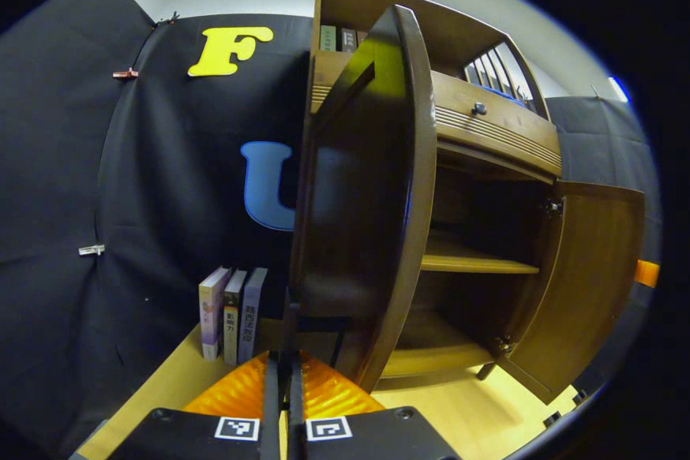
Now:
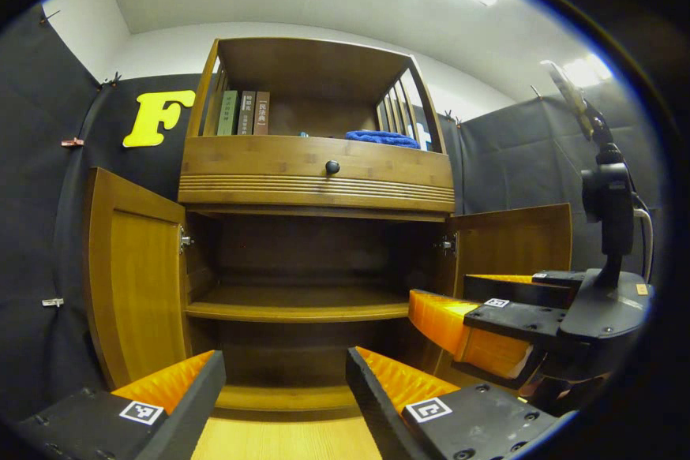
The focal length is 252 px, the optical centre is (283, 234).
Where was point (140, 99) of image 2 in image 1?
[207, 32]
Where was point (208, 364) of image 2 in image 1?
on the gripper
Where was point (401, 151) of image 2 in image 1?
[522, 110]
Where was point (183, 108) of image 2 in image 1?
[259, 42]
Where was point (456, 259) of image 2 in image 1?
[562, 222]
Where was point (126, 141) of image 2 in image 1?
[193, 70]
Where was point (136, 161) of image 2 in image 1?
[204, 91]
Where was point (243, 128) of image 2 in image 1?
hidden
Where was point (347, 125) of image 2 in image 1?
hidden
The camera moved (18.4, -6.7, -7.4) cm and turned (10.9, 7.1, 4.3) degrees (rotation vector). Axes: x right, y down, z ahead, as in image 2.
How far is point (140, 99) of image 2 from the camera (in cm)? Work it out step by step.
In image 1: (207, 32)
Lens distortion: too large to triangulate
Depth ~ 86.0 cm
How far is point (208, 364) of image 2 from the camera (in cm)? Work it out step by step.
In image 1: it moves with the camera, so can't triangulate
Depth ~ 11.6 cm
